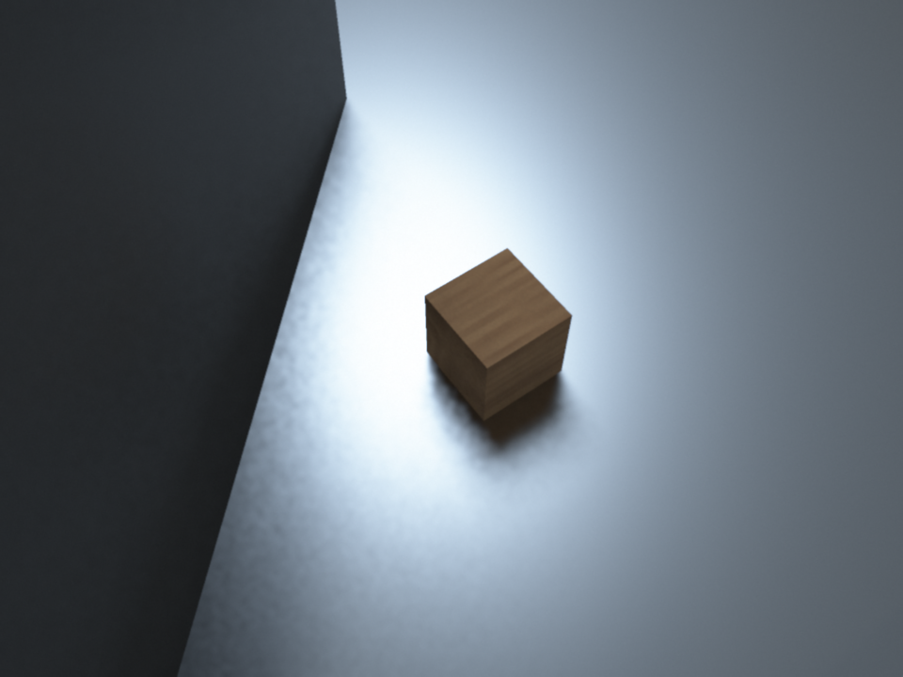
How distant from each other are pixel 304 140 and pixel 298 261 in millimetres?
37

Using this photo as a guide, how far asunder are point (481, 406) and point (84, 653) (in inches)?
4.71

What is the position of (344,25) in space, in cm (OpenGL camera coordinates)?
(-4.0, 11.6, -35.0)

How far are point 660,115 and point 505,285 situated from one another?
0.372ft

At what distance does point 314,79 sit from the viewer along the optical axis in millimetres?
282

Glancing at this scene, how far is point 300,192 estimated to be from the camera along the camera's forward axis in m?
0.281

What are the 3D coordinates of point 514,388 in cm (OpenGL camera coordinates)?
(1.7, -1.4, -25.6)

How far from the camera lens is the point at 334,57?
30.3 cm

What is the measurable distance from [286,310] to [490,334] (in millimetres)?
70

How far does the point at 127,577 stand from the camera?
184 mm

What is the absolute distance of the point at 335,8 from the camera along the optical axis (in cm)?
29.7

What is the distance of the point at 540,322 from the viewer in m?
0.244

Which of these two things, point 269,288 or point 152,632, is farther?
point 269,288

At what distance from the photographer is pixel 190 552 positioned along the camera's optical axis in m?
0.220

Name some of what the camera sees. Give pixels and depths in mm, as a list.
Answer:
- block [496,332]: 242 mm

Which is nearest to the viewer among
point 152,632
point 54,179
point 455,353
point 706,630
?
point 54,179

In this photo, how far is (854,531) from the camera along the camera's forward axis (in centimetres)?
24.2

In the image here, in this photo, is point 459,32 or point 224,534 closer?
point 224,534
